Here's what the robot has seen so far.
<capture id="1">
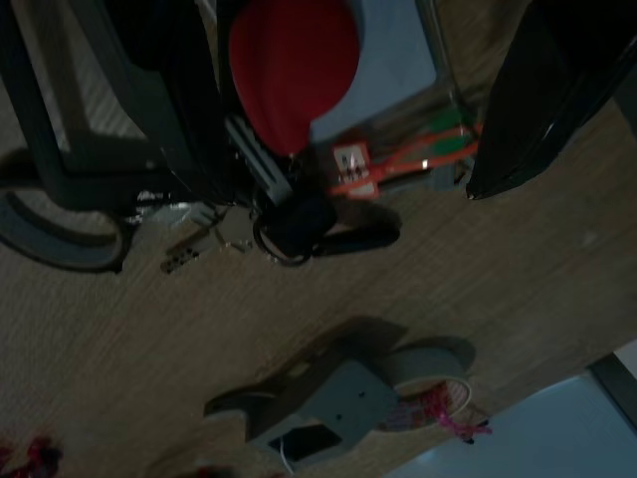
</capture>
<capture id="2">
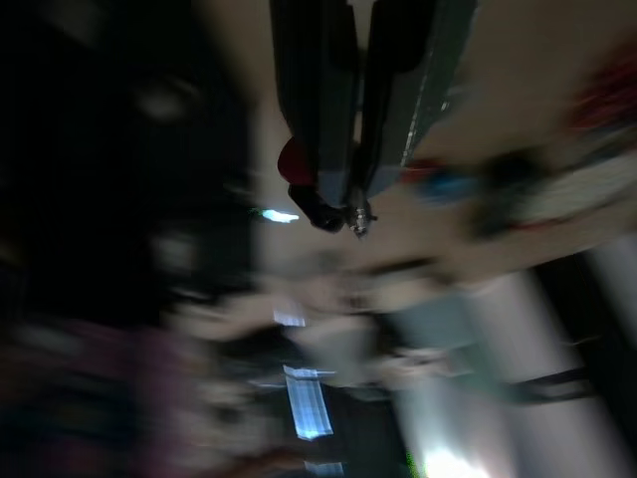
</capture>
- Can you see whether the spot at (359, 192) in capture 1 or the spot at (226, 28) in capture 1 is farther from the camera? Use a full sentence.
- Out of the spot at (359, 192) in capture 1 and the spot at (226, 28) in capture 1, the one further from the camera is the spot at (359, 192) in capture 1.
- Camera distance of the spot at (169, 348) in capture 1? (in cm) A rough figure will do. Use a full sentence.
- Along the camera's viewing axis, the spot at (169, 348) in capture 1 is 23 centimeters out.
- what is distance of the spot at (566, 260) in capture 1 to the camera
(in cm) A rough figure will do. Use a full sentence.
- The distance from the camera to the spot at (566, 260) in capture 1 comes out to 25 centimeters.
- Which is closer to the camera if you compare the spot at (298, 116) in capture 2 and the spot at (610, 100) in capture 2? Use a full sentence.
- Of the two, the spot at (298, 116) in capture 2 and the spot at (610, 100) in capture 2, the one nearest the camera is the spot at (298, 116) in capture 2.
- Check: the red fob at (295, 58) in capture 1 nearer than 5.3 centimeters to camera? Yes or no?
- No.
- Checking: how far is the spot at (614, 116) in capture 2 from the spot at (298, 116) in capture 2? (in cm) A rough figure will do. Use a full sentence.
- The actual distance between the spot at (614, 116) in capture 2 and the spot at (298, 116) in capture 2 is close to 52 centimeters.
